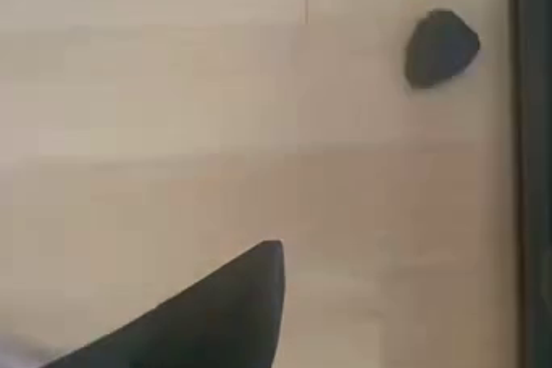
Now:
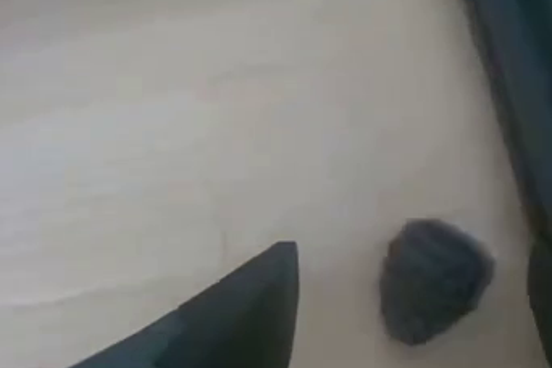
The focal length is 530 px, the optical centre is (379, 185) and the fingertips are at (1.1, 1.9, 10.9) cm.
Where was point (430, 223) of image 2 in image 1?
[445, 13]
